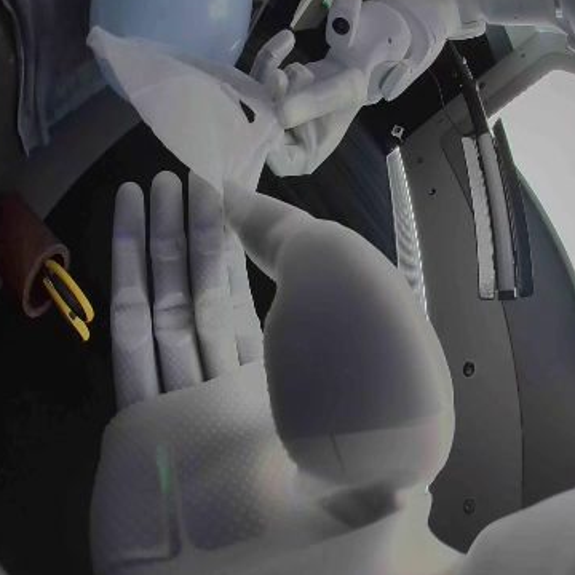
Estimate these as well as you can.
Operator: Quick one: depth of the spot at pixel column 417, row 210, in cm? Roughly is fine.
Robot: 182 centimetres
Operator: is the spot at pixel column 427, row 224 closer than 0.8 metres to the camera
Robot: no
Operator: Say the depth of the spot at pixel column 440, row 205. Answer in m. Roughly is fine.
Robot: 1.61 metres
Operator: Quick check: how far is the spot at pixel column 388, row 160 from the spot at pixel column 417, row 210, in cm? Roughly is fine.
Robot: 93 centimetres
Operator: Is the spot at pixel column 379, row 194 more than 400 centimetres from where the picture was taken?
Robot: no
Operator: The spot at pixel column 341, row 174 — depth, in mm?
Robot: 1469 millimetres
